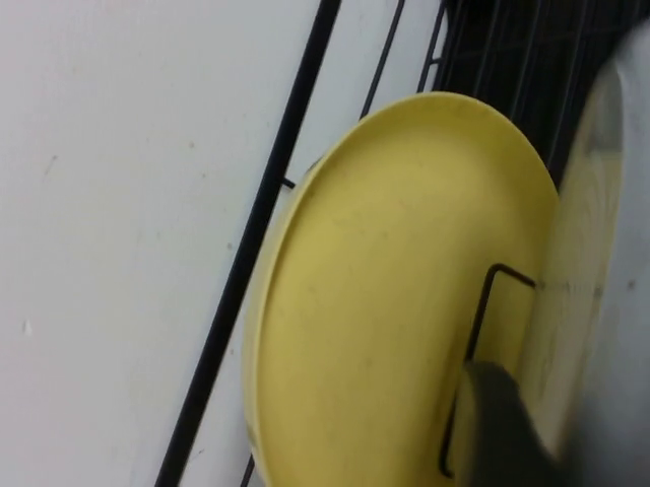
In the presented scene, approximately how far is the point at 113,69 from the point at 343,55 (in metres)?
0.14

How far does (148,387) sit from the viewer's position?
28.2 centimetres

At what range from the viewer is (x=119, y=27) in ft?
0.85

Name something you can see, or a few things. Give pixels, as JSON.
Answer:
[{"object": "thin upright wire dividers", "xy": [472, 336]}]

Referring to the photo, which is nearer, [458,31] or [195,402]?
[195,402]

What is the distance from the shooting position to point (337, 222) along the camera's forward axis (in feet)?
0.75

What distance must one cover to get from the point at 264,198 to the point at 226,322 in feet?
0.22

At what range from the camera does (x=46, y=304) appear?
0.25m

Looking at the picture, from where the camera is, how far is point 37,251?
243 mm

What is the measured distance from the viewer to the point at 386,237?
9.72 inches

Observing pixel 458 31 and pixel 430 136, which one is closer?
pixel 430 136

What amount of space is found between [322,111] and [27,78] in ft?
0.49

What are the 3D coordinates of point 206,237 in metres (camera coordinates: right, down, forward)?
(-0.055, -0.007, 0.294)

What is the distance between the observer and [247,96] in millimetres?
304

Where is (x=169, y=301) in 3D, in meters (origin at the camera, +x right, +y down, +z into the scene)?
(-0.071, 0.023, 0.284)

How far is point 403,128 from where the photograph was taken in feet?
0.76

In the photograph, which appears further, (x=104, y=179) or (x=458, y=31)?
(x=458, y=31)
